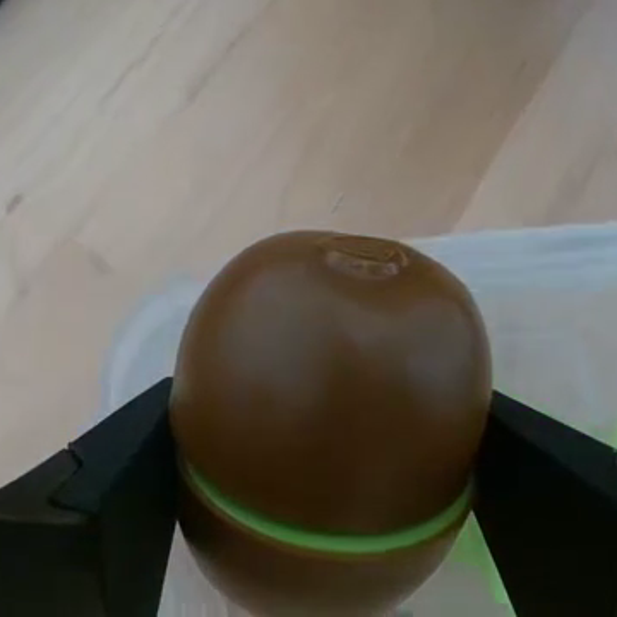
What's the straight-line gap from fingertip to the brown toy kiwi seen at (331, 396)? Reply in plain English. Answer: The Euclidean distance from the gripper fingertips to the brown toy kiwi seen at (331, 396) is 35 mm.
